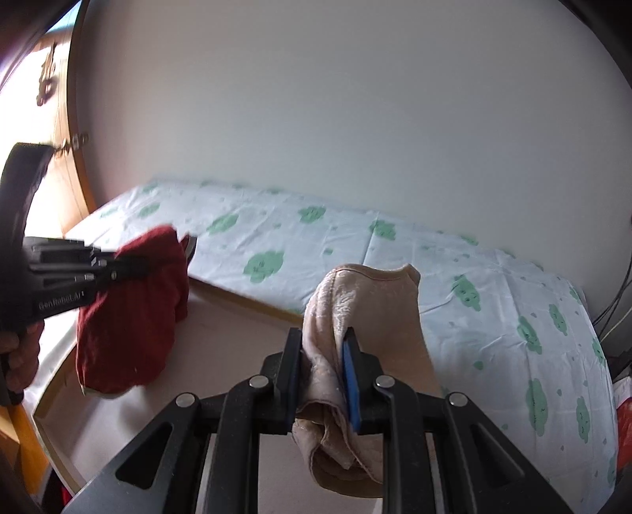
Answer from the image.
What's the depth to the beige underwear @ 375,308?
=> 12.5 cm
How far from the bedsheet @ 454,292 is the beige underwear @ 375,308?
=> 22.3 cm
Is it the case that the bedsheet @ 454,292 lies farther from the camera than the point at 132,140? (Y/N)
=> N
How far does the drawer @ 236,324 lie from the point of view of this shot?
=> 22.4 cm
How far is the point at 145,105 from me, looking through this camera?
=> 41.4 cm
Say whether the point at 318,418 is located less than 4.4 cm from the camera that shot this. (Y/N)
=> N
